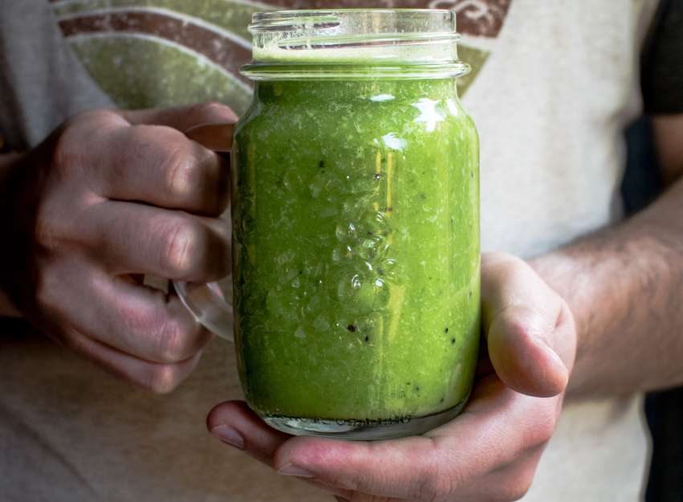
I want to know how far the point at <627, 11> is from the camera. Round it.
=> 55 cm.
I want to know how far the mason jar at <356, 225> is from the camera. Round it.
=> 38 cm.
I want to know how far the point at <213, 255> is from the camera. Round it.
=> 42 cm.
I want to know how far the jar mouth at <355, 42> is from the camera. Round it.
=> 38 cm.
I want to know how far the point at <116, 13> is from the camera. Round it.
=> 50 cm.
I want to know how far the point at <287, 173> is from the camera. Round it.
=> 39 cm.
